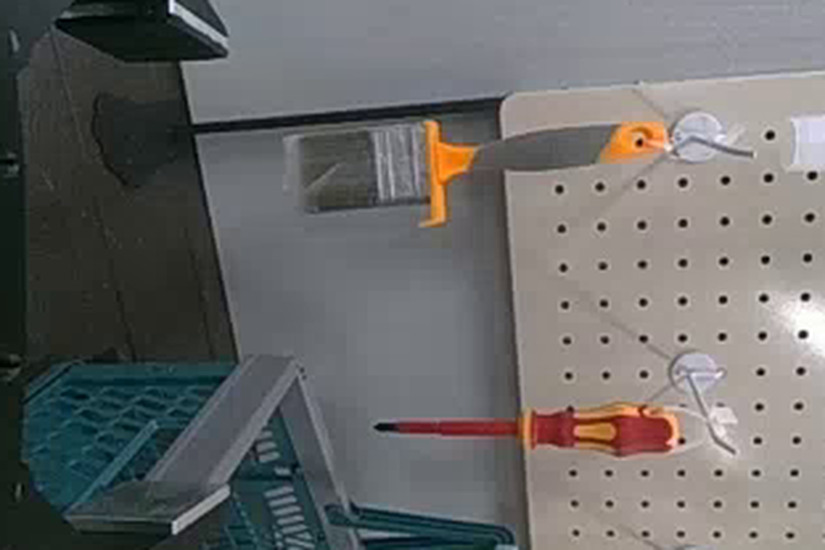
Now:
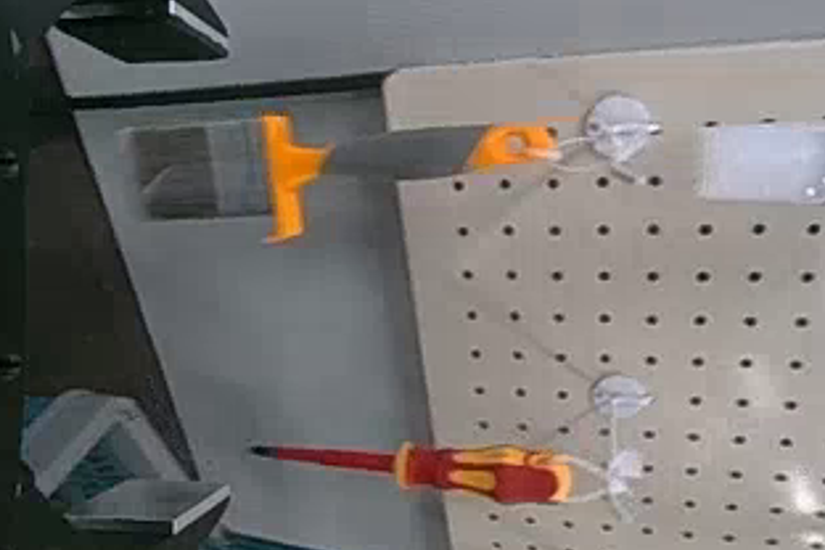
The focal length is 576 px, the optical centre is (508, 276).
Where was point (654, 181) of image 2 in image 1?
[725, 180]
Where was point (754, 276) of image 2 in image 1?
[807, 257]
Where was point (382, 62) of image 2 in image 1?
[492, 89]
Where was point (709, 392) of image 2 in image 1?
[773, 363]
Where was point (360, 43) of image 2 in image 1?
[472, 76]
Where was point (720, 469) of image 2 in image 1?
[783, 436]
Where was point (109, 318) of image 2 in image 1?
[208, 328]
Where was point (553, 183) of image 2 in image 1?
[641, 185]
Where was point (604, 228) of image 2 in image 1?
[683, 221]
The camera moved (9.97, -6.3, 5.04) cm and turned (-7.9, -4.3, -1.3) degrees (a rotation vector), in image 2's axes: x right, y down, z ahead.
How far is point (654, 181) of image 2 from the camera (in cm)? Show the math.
Match in image 1: (725, 180)
Lens distortion: small
Without the rotation = (725, 180) rotated by (7.9, 4.3, 1.3) degrees = (788, 97)
Parallax in x = 788 − 654 = 134 px
Pixels from centre = 788 − 508 = 280 px
Depth = (focal length × move right − pixels from centre × move ahead) ÷ parallax = (576 × 9.97 − 280 × 5.04) ÷ 134 = (5742.72 − 1411.2) ÷ 134 = 4331.52 ÷ 134 = 32.3 cm
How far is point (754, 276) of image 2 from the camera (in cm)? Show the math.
Match in image 1: (807, 257)
Lens distortion: small
Without the rotation = (807, 257) rotated by (7.9, 4.3, 1.3) degrees = (870, 182)
Parallax in x = 870 − 754 = 116 px
Pixels from centre = 870 − 508 = 362 px
Depth = (focal length × move right − pixels from centre × move ahead) ÷ parallax = (576 × 9.97 − 362 × 5.04) ÷ 116 = (5742.72 − 1824.48) ÷ 116 = 3918.24 ÷ 116 = 33.8 cm
